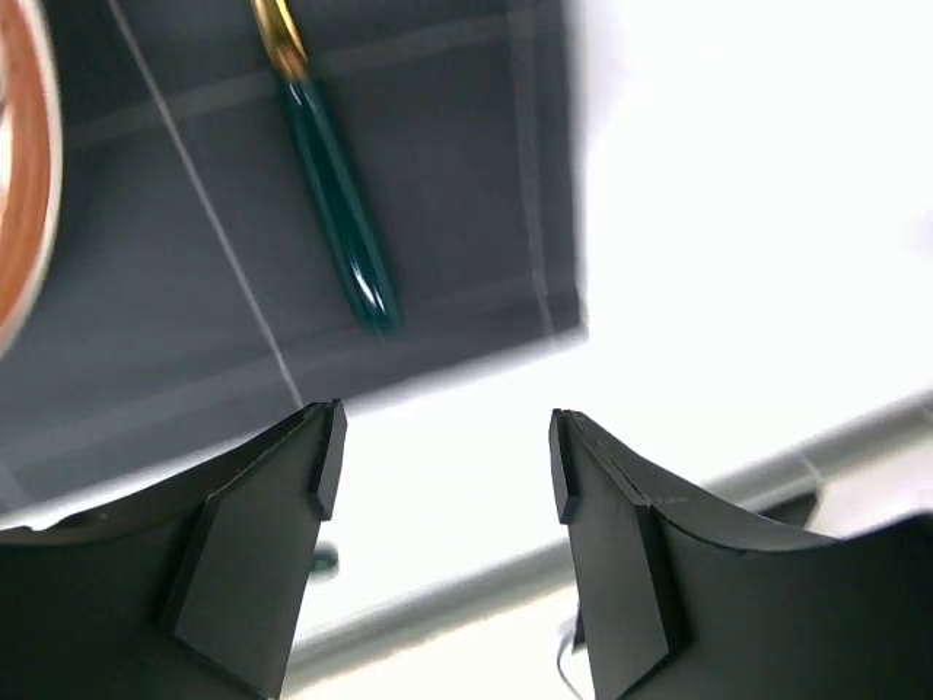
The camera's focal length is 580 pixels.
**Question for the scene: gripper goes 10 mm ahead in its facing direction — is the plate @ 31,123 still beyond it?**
yes

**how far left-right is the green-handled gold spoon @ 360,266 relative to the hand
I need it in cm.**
left: 2.9 cm

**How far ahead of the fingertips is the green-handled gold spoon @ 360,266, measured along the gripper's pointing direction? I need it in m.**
roughly 0.059 m

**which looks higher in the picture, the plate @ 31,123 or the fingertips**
the plate @ 31,123

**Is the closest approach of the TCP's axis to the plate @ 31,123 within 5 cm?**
no

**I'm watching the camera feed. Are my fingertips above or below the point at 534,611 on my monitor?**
above

